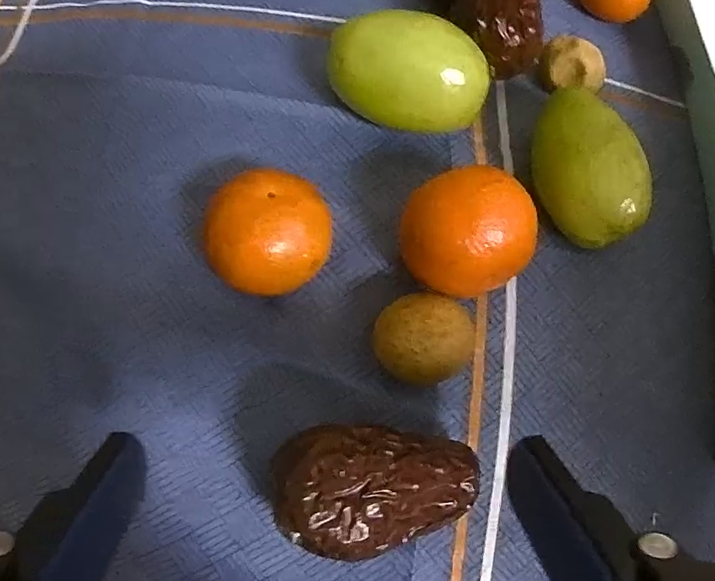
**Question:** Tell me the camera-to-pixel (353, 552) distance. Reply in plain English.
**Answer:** 116 millimeters or so.

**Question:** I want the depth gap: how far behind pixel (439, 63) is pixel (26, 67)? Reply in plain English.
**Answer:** Roughly 24 millimeters.

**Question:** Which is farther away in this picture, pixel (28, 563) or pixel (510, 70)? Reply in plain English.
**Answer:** It would be pixel (510, 70).

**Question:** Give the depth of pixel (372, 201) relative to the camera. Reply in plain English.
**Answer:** About 159 millimeters from the camera.

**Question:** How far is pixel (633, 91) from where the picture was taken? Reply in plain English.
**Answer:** Maybe 178 millimeters.

